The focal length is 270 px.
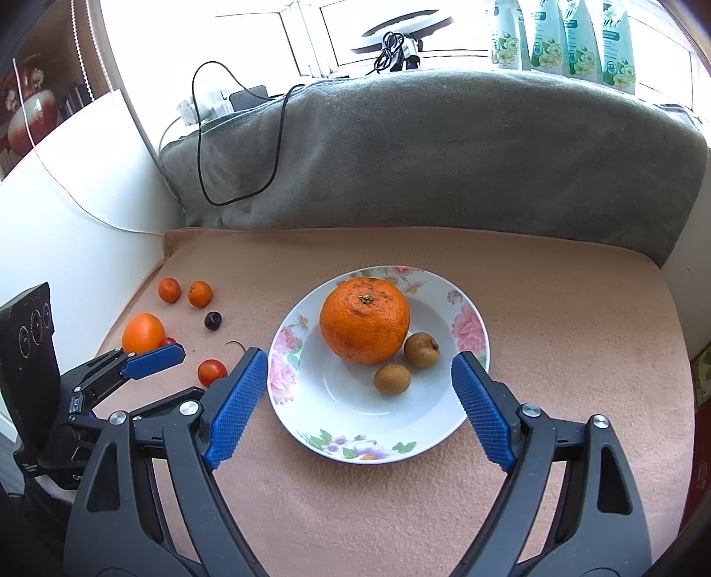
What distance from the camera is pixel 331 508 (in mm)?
147

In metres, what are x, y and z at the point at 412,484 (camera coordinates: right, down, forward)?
(0.038, 0.142, 0.149)

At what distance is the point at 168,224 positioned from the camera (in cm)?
47.0

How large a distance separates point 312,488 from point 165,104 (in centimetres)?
67.4

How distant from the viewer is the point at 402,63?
0.695ft

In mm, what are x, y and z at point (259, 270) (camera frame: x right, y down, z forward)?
(-135, -14, 360)

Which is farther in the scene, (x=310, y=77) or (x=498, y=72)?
(x=310, y=77)

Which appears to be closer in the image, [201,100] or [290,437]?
[290,437]

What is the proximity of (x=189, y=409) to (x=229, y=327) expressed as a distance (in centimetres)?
26.0

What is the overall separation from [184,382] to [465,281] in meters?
0.332

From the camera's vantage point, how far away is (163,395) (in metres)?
0.250

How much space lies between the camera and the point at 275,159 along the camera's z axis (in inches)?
12.09

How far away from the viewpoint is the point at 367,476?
0.161 m

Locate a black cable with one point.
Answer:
(276, 147)

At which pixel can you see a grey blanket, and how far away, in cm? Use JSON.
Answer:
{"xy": [445, 156], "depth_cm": 23.0}

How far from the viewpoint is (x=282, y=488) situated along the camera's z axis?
0.537ft

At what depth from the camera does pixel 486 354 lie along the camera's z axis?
17.6 centimetres

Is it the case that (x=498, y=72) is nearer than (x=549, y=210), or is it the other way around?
(x=498, y=72)

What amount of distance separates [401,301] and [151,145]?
556 millimetres
